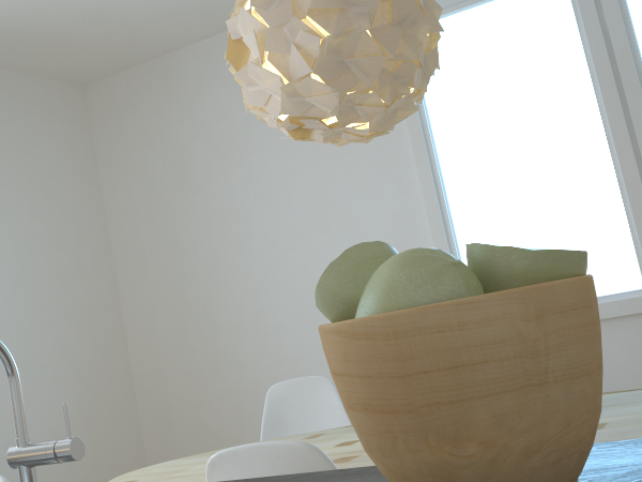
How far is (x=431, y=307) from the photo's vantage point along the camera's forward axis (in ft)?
2.08

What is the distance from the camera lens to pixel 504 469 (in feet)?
2.12

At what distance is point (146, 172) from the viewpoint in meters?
5.21

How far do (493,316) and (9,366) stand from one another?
640 millimetres

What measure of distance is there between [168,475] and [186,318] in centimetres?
216

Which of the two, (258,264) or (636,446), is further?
(258,264)

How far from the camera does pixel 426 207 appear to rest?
4.44 m

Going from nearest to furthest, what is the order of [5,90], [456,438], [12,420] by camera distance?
[456,438], [12,420], [5,90]

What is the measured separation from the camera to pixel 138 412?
17.2 ft

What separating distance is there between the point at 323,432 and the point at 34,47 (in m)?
2.49

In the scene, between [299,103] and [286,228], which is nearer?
[299,103]

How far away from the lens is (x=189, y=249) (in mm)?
5080

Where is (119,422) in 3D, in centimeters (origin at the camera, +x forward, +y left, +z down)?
(508, 108, 97)

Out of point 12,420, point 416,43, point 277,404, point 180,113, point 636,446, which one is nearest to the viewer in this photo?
point 636,446

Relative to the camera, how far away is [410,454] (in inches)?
26.0

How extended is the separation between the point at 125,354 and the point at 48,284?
677 mm

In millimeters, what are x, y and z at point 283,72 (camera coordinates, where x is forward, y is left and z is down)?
(2572, 104, -461)

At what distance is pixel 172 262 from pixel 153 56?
45.1 inches

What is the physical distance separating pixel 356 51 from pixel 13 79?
2.93 metres

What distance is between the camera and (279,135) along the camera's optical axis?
4832 millimetres

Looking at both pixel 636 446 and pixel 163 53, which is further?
pixel 163 53

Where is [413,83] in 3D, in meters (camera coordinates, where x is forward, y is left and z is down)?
(2.63, -0.25, -0.44)

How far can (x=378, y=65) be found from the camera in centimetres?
254
